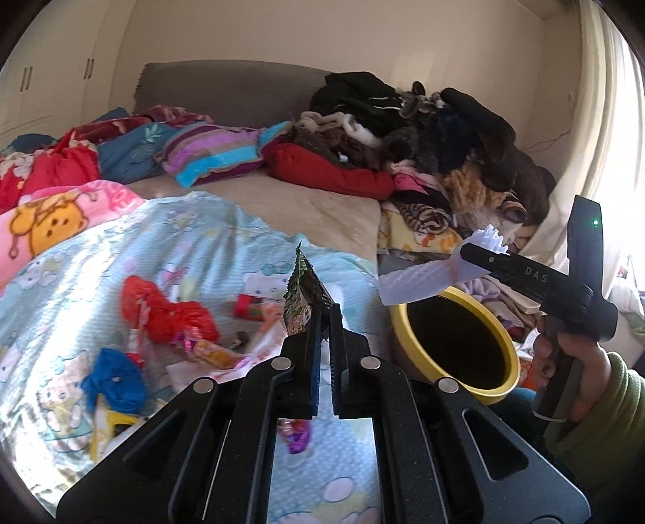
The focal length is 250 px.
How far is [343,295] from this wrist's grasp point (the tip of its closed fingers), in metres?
0.27

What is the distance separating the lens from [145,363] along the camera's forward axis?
7.90 inches

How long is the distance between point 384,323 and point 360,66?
1751 mm

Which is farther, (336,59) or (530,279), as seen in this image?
(336,59)

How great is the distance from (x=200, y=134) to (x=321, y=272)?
2.124 ft

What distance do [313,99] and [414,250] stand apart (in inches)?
35.45

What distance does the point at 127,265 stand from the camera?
30.7cm

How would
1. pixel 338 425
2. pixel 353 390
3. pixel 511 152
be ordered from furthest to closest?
1. pixel 511 152
2. pixel 338 425
3. pixel 353 390

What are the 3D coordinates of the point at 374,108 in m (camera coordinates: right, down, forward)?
(0.237, -0.670, 0.961)

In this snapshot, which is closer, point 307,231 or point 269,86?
point 307,231

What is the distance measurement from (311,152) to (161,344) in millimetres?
830

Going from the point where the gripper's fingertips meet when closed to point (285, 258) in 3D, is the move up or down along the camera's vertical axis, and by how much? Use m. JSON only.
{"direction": "up", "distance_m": 0.032}

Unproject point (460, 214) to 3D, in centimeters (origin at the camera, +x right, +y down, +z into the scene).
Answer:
(60.3, -18.5, 95.7)

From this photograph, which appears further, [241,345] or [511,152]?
[511,152]

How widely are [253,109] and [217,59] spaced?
741mm

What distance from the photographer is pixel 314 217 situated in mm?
679

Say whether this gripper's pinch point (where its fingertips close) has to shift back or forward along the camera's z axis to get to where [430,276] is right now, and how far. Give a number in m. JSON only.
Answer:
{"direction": "forward", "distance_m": 0.114}

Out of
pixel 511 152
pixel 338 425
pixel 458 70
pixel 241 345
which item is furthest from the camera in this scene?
pixel 458 70

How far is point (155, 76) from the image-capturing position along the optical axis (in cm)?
127.4

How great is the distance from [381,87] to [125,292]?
4.434 feet

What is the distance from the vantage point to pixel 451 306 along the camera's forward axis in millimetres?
464

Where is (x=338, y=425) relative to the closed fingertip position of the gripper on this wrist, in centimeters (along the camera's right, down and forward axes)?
(1.7, 13.9, 8.4)

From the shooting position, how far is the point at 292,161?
859 mm

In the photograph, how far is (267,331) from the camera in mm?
245

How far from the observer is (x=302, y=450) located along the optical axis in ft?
0.53

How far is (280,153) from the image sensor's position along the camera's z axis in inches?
33.98

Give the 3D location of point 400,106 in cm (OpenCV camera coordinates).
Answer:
(36.0, -69.8, 95.6)
